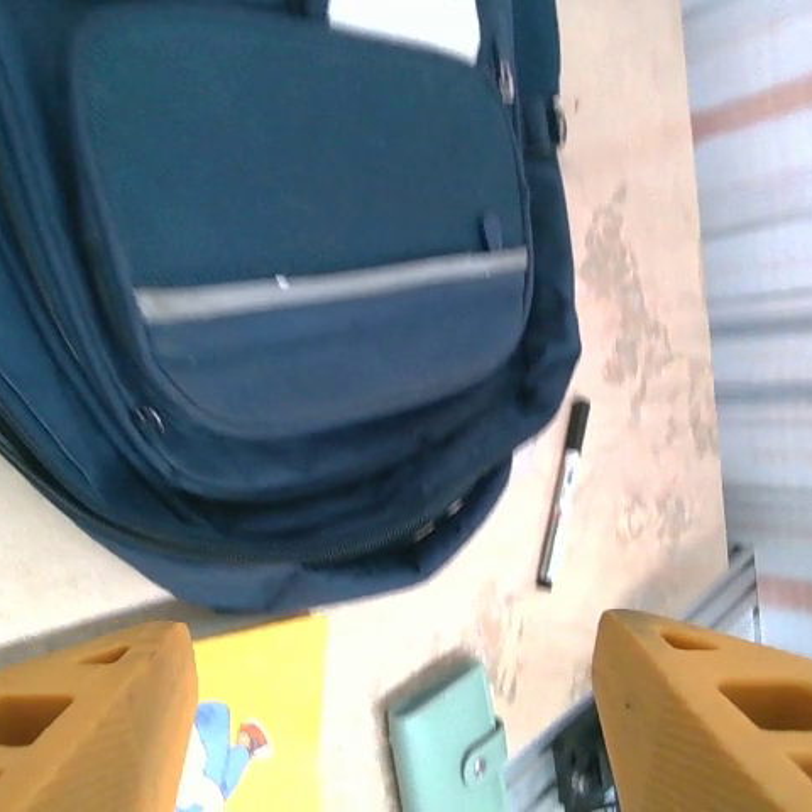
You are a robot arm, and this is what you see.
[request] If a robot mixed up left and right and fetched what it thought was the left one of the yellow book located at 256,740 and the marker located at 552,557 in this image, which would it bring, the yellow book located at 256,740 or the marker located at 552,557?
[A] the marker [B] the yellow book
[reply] A
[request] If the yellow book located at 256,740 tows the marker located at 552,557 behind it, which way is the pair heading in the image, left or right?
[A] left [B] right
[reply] A
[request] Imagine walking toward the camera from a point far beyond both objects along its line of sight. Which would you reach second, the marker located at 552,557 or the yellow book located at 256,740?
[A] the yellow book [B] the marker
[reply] A
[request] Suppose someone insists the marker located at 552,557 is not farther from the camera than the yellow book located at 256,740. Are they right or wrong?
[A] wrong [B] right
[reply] A
